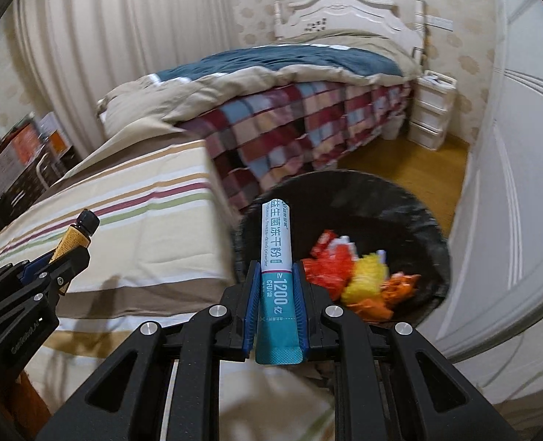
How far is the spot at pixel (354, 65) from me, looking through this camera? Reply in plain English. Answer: The range from the camera to the spot at pixel (354, 65) is 722 millimetres.
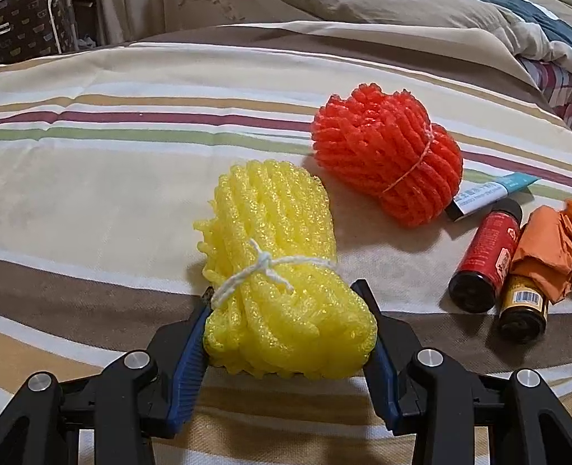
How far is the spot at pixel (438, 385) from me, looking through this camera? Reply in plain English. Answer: The range from the camera to the spot at pixel (438, 385) is 68 millimetres.
